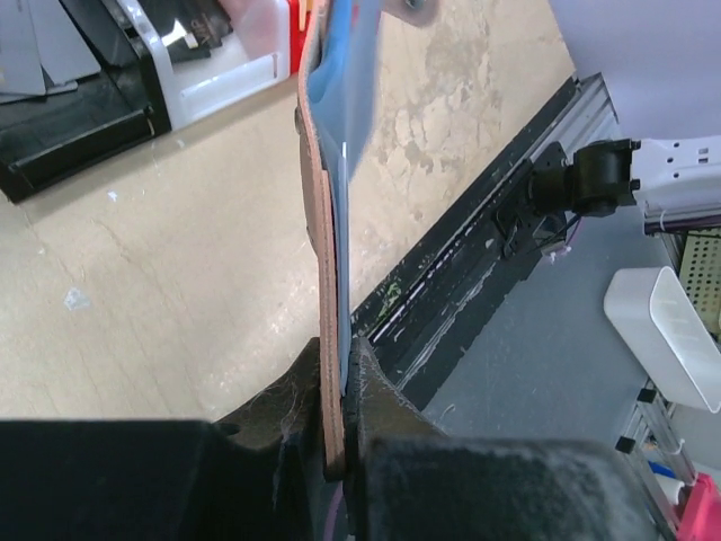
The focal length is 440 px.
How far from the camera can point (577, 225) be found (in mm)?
708

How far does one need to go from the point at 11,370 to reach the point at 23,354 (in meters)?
0.01

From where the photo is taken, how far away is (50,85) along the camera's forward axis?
12.47 inches

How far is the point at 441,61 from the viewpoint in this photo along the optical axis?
553 millimetres

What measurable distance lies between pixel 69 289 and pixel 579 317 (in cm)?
69.1

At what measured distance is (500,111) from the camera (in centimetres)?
62.0

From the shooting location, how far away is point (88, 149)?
30.5 centimetres

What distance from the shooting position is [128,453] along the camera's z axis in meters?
0.03

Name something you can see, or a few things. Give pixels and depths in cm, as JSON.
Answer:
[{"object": "black rail", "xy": [473, 258], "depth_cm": 57.6}, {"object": "card holder", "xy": [325, 224], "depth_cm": 8.6}]

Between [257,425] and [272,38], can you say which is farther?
[272,38]

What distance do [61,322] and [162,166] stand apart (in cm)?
14.6

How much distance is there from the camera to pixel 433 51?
21.52 inches

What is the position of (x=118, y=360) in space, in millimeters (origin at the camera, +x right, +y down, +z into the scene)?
(-197, 68, 347)

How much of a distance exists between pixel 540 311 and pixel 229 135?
494mm

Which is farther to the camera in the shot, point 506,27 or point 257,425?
point 506,27

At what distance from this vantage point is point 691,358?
2.778ft

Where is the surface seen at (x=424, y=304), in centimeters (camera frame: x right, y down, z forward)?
(6.9, 3.6, 52.6)

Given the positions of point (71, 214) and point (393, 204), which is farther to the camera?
point (393, 204)
